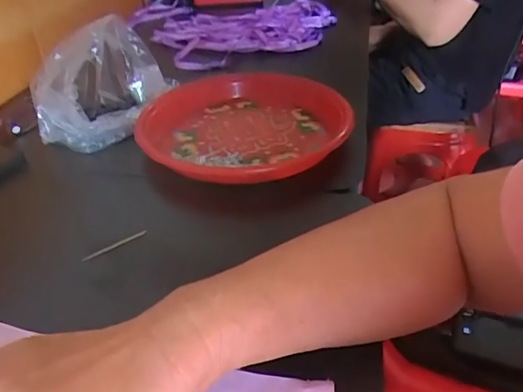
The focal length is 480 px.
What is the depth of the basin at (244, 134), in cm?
55.0
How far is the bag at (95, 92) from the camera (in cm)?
55.5
